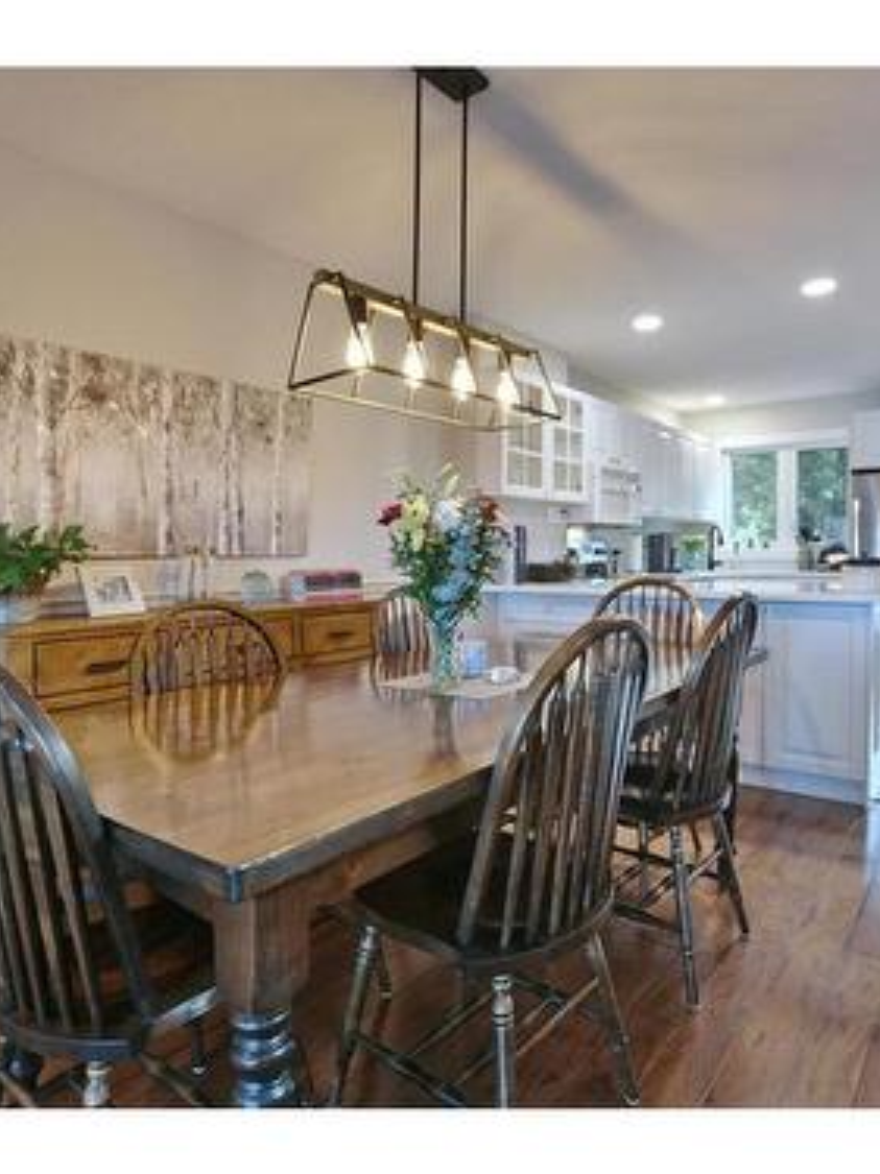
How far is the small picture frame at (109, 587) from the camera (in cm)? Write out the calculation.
Edge pixels: (81, 591), (143, 592)
Physical size ≈ 20.5 cm
Apparent size = √((143 − 81)² + (592 − 591)²) = 62 px
Focal length ≈ 760 px
Distance = focal length × physical size / apparent size = 760 × 20.5 / 62 = 251.3 cm
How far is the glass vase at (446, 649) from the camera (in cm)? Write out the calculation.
Edge pixels: (444, 614), (444, 692)
Physical size ≈ 20.2 cm
Apparent size = 692 − 614 = 78 px
Distance = focal length × physical size / apparent size = 760 × 20.2 / 78 = 196.8 cm
